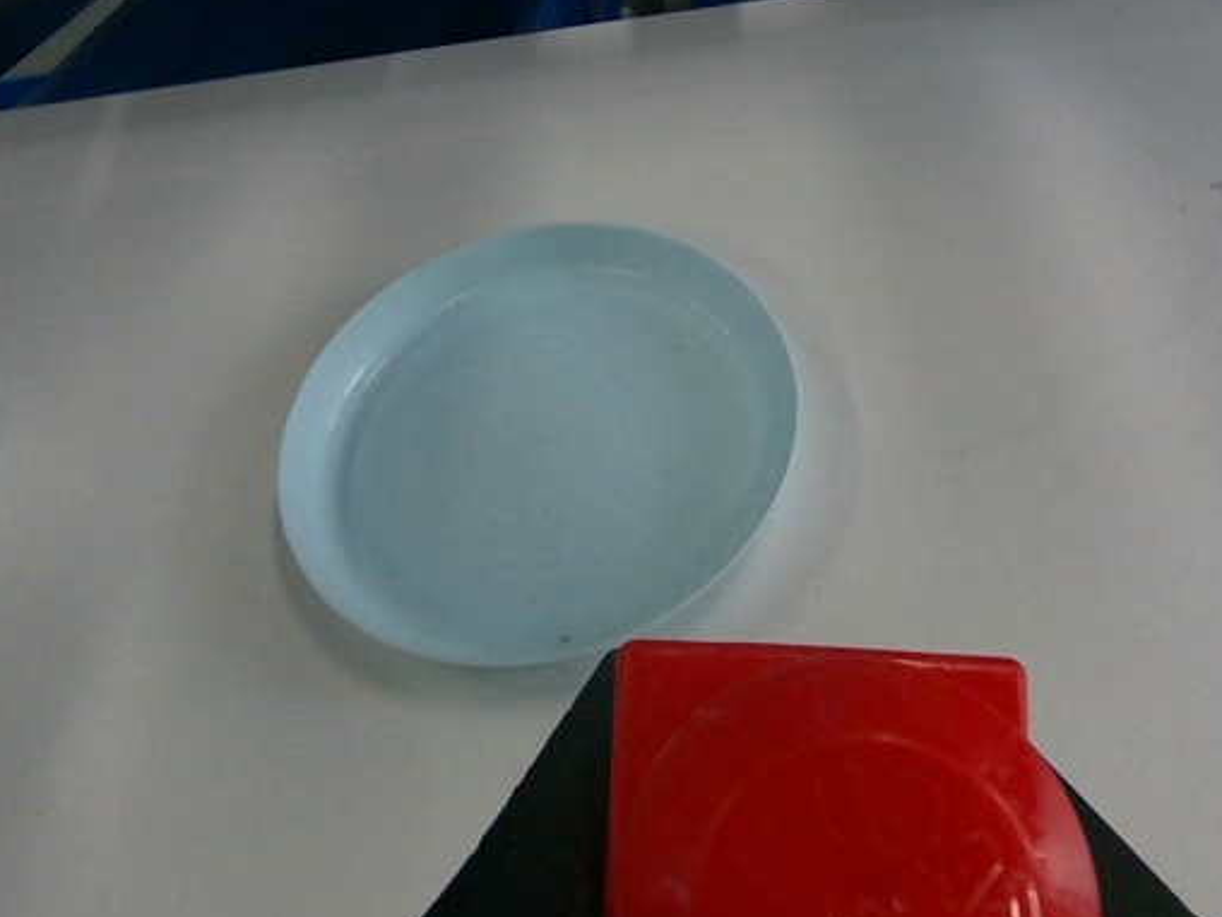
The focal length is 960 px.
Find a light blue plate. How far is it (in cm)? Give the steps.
Location: (535, 448)
Edges: (300, 564), (776, 327)
Span in pixels = √((776 − 300)² + (564 − 327)²) = 532 px
Real span ≈ 18.4 cm
Distance = focal length × real span ÷ span in pixels = 960 × 18.4 ÷ 532 = 33.2 cm
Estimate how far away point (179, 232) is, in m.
0.437
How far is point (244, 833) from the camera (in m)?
0.287
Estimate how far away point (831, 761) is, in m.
0.064
